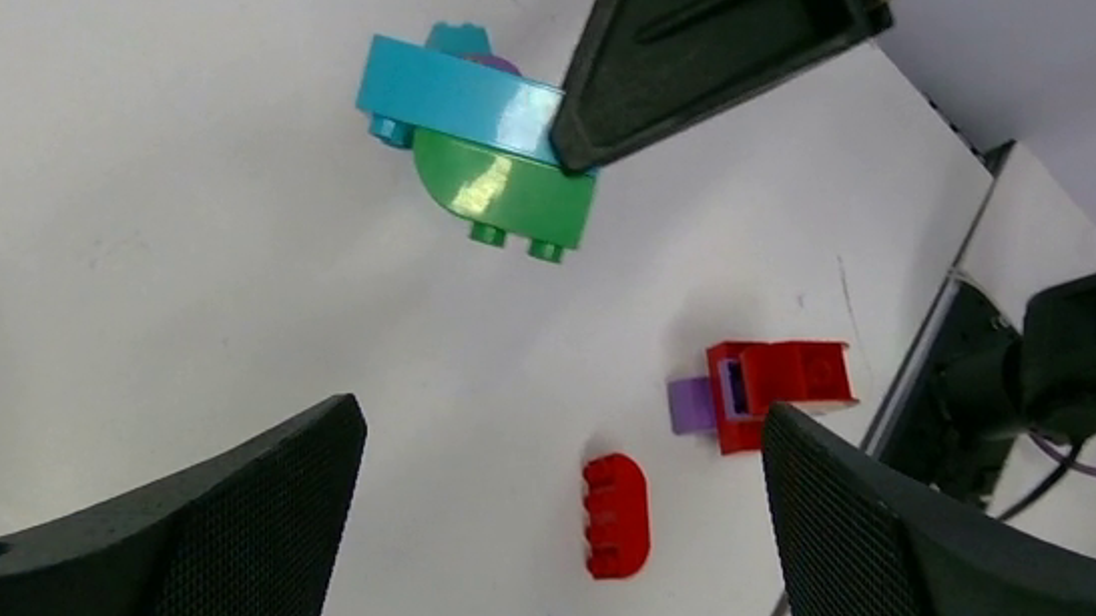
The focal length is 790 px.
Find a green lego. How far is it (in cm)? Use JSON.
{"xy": [492, 187], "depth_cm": 19.5}
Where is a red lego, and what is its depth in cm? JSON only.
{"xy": [617, 528], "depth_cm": 39.7}
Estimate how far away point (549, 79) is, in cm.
49.8
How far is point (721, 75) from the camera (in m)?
0.193
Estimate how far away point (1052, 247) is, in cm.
68.3
